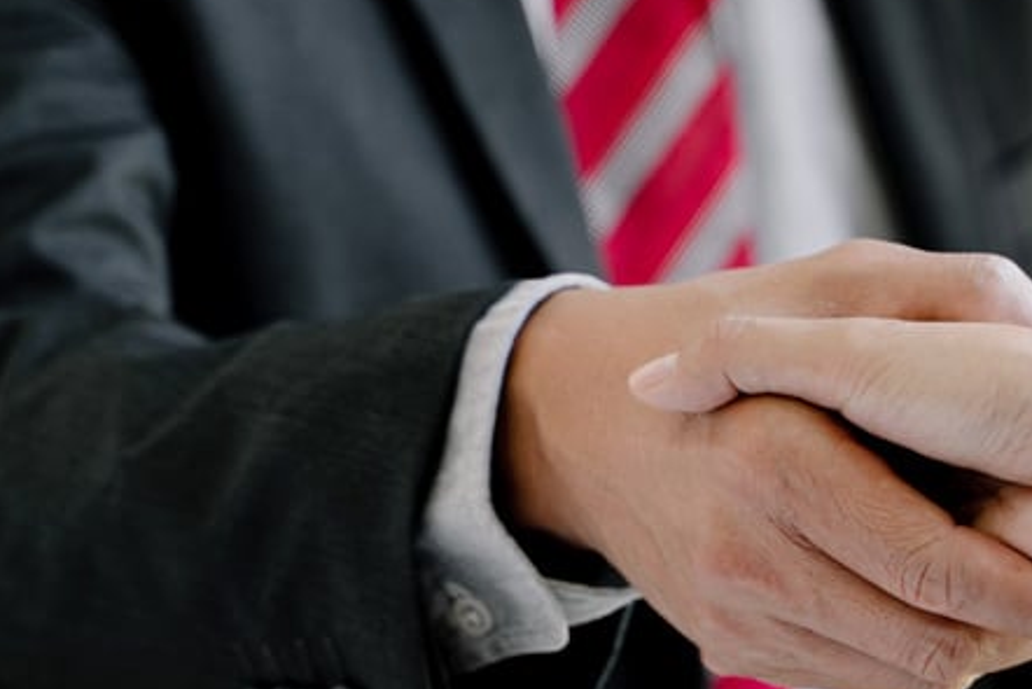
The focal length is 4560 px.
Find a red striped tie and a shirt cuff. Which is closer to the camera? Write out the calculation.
Red striped tie: pixel (668, 204), depth ~ 156.3 cm
Shirt cuff: pixel (477, 536), depth ~ 129.0 cm
Compare the depths: 129.0 < 156.3
Closer: shirt cuff
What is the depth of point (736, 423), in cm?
125.6
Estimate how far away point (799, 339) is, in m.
1.25
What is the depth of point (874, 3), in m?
1.63
